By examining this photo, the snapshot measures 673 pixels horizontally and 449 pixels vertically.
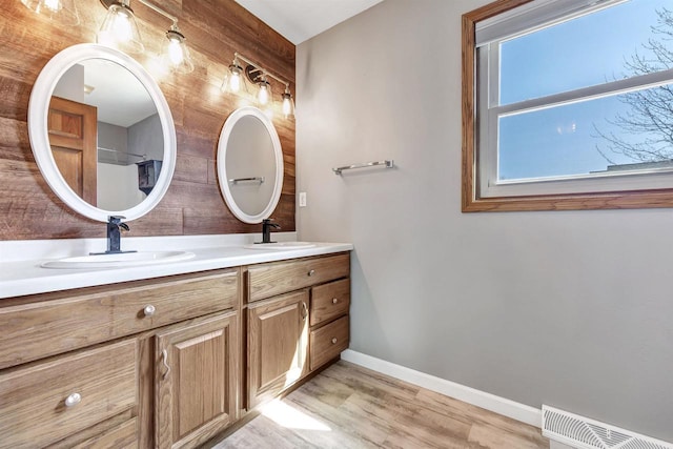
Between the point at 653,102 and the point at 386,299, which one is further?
the point at 386,299

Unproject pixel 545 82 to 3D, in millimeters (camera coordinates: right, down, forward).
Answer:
(1025, -697, 1421)

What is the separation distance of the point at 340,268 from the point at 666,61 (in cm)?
176

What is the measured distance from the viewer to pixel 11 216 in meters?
1.07

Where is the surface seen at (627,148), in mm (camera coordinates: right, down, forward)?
(1256, -327, 1250)

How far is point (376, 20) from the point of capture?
186 cm

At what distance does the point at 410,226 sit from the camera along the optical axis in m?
1.73

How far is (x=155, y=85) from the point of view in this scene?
4.78 feet

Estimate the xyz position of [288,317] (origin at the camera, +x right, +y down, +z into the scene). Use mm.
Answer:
(-249, 483, 1509)

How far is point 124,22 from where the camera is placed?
1.24m

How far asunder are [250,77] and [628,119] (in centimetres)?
204

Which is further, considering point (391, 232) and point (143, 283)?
point (391, 232)

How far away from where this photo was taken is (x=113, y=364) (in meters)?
0.88

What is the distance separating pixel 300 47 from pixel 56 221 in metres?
1.96

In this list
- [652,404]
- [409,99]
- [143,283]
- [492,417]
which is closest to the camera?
[143,283]

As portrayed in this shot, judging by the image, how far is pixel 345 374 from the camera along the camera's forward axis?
182 cm

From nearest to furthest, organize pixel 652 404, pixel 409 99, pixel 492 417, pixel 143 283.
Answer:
1. pixel 143 283
2. pixel 652 404
3. pixel 492 417
4. pixel 409 99

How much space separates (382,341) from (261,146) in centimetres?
154

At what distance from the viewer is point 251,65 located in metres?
1.91

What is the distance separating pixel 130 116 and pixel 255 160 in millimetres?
734

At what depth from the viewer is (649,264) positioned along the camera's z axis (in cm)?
115

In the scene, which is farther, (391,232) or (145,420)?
(391,232)

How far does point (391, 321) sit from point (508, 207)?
931 mm
